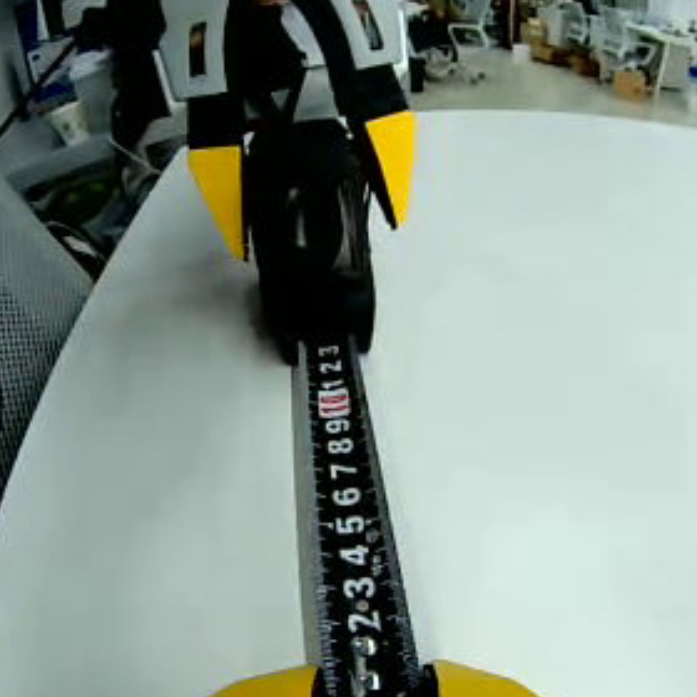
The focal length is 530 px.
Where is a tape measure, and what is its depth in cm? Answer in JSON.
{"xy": [364, 650], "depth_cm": 11.8}
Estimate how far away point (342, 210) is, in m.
0.194
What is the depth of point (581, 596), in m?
0.139
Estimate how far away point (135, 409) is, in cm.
20.4
